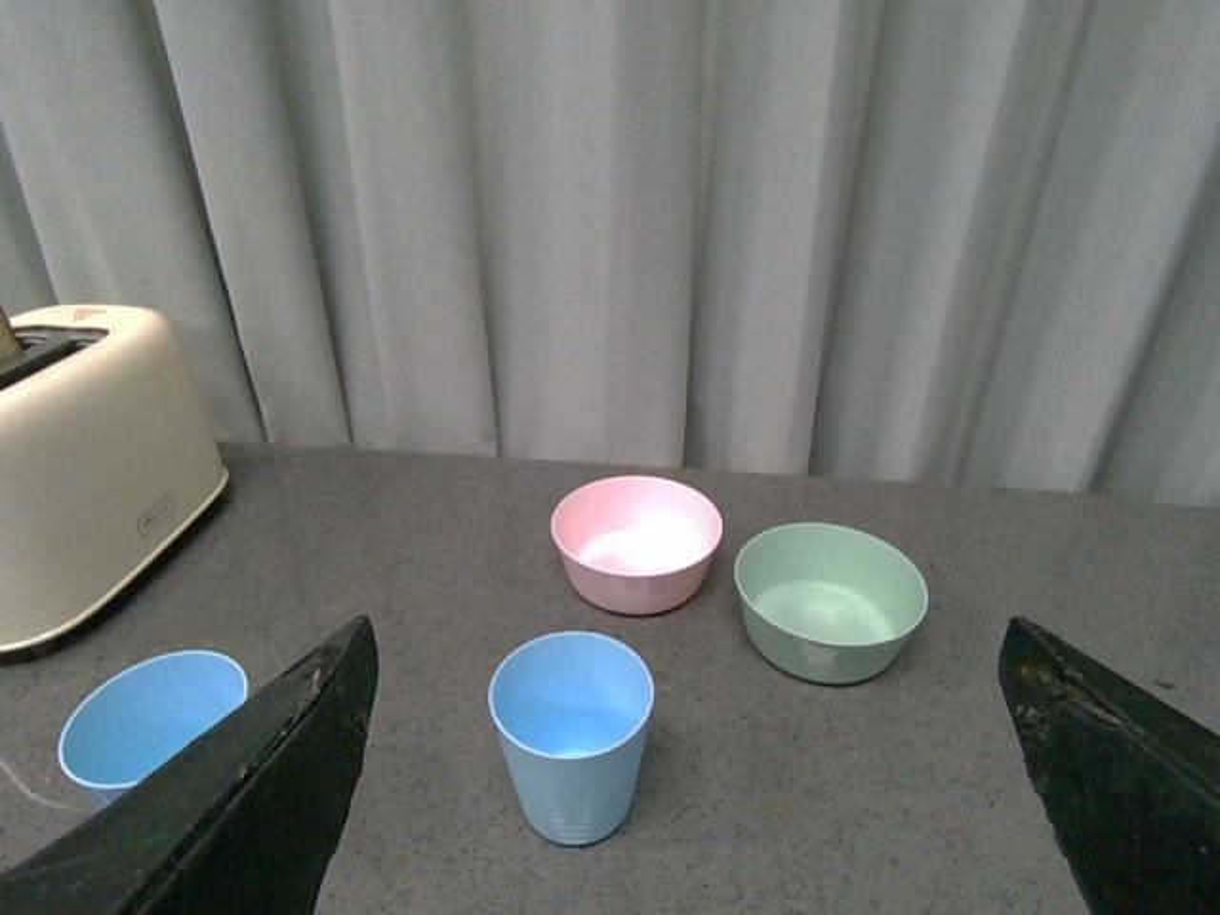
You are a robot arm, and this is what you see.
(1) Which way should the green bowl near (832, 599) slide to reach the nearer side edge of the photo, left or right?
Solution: Right
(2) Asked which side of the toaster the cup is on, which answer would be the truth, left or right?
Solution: Right
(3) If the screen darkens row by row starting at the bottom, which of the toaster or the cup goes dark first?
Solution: The cup
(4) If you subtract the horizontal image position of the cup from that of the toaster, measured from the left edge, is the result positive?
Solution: No
